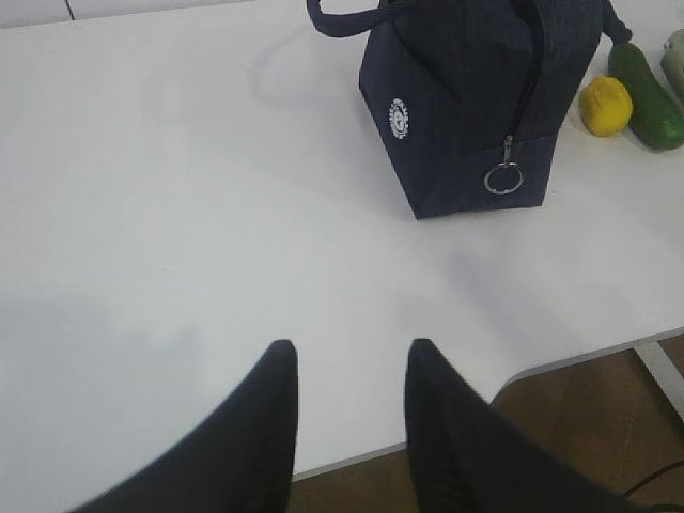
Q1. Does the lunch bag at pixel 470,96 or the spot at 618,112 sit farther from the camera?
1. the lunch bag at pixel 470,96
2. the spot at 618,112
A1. 2. the spot at 618,112

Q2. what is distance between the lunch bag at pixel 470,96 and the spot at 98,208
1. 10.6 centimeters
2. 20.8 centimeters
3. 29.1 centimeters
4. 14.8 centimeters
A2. 3. 29.1 centimeters

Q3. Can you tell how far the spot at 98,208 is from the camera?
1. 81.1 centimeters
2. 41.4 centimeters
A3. 2. 41.4 centimeters

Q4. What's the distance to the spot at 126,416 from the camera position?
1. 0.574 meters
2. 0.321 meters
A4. 2. 0.321 meters

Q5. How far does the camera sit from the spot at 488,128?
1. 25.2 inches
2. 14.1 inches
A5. 2. 14.1 inches

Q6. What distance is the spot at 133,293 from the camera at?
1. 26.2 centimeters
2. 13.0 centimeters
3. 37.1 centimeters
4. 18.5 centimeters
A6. 3. 37.1 centimeters

